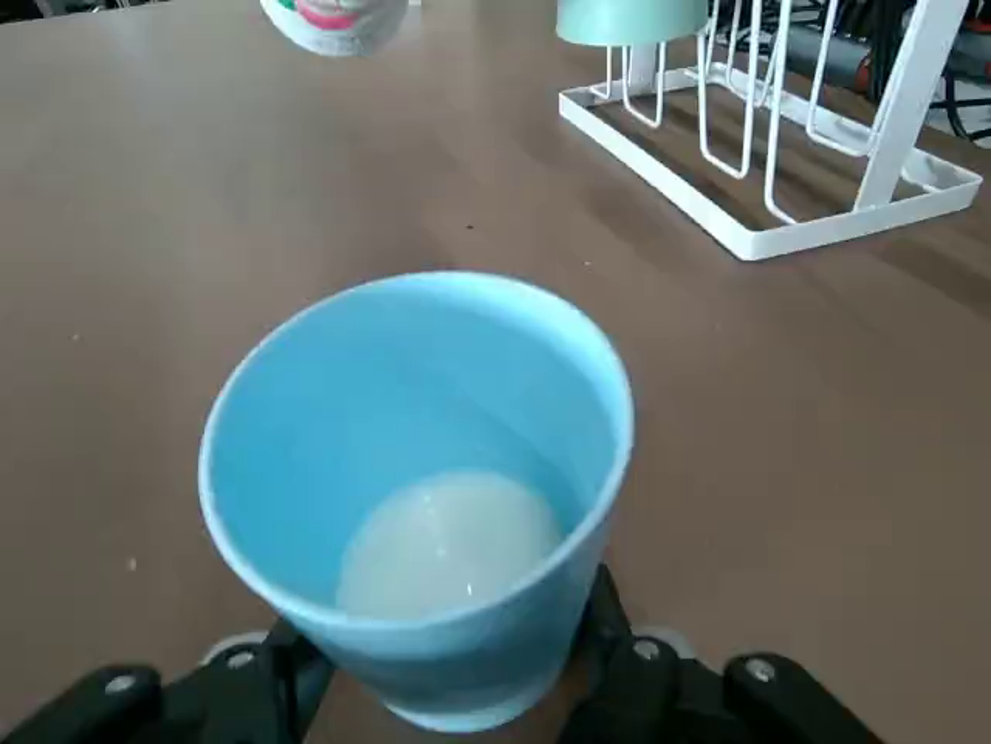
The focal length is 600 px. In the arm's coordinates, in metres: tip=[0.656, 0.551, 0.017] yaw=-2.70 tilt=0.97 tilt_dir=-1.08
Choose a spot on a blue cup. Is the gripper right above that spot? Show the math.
Blue cup: at (411, 378)
Where the gripper would land: (464, 584)
Error right in the picture ≈ -0.008 m
Error up in the picture ≈ 0.026 m
Picture right, in the arm's axes = (cos(yaw), sin(yaw)) = (cos(-2.70), sin(-2.70)) = (-0.904, -0.427)
Picture up, in the arm's axes = (-sin(yaw), cos(yaw)) = (0.427, -0.904)
Move = error right × picture right + error up × picture up = -0.008 × (-0.904, -0.427) + 0.026 × (0.427, -0.904) = (0.018, -0.020) m
New position = tip + move = (0.656, 0.551) + (0.018, -0.020) = (0.674, 0.531) m
Length of the move = √(0.018² + (-0.020)²) = 0.027 m
Lined up (within 0.02 m)? 0.027 ≥ 0.02, so no
